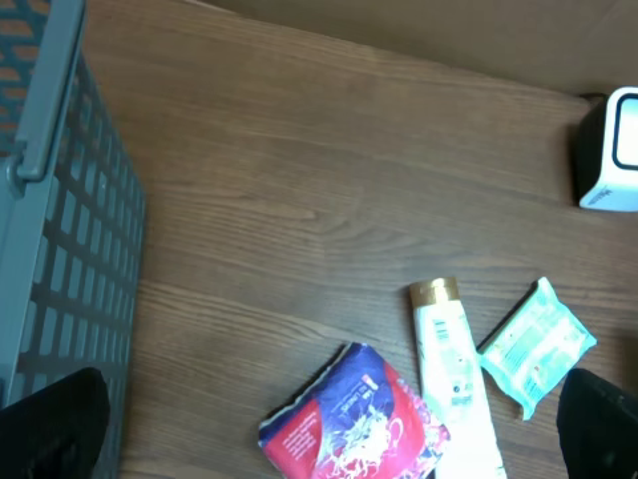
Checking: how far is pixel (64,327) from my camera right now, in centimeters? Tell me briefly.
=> The estimated depth of pixel (64,327) from the camera is 26.3 cm.
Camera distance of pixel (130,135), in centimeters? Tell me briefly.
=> The z-distance from the camera to pixel (130,135) is 52.7 cm.
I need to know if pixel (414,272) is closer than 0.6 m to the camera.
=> Yes.
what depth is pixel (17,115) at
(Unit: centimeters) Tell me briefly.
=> Pixel (17,115) has a depth from the camera of 40.7 cm.
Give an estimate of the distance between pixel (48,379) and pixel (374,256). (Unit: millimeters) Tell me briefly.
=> Taking depth into account, pixel (48,379) and pixel (374,256) are 334 mm apart.
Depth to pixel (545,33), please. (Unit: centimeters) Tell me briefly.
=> The camera is separated from pixel (545,33) by 51.1 cm.
